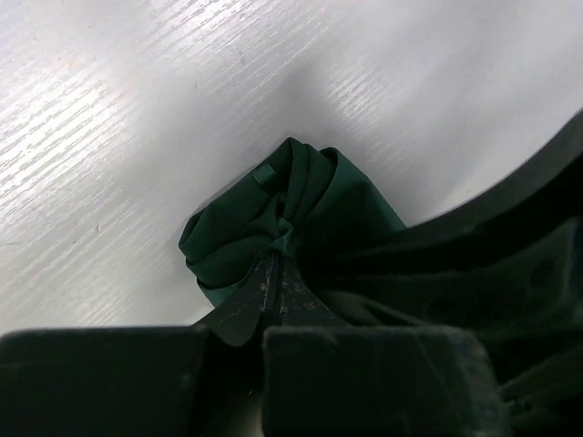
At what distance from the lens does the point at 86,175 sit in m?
0.131

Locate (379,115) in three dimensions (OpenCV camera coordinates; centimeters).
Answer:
(4.0, -5.0, 16.5)

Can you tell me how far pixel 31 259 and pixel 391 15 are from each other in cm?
17.6

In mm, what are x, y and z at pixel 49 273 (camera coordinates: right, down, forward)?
(-96, 20, 138)

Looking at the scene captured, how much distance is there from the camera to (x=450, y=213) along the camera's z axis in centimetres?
11.7

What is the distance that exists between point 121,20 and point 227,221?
0.079 m

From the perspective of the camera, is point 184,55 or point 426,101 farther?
point 426,101

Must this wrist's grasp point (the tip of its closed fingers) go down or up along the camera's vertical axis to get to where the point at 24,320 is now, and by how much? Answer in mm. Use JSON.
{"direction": "down", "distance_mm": 22}

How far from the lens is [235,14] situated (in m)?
0.130

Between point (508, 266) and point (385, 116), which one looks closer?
point (508, 266)

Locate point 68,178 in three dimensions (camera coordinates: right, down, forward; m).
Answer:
(-0.083, -0.016, 0.129)

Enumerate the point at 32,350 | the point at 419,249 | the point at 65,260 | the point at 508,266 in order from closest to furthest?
1. the point at 32,350
2. the point at 508,266
3. the point at 419,249
4. the point at 65,260

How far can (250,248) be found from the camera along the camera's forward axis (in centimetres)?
14.6

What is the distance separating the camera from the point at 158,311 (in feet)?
0.525

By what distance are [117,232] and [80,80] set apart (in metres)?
0.057

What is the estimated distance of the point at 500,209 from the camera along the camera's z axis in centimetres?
9.5

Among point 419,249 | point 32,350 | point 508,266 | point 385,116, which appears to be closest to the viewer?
point 32,350

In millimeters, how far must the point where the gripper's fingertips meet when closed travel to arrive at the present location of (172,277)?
49

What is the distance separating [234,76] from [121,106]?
43 mm

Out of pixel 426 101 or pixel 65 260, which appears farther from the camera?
pixel 426 101

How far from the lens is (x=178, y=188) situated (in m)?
0.145

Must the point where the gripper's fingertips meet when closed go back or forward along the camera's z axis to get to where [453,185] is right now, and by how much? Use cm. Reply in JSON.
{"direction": "forward", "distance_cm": 4.6}

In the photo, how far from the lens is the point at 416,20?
0.156 m

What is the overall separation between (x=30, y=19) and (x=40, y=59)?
11 millimetres

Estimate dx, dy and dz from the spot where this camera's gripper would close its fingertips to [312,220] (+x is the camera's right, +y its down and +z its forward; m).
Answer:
(0.014, -0.017, 0.001)

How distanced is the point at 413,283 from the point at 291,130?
81 mm

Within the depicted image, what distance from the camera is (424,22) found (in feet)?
0.517
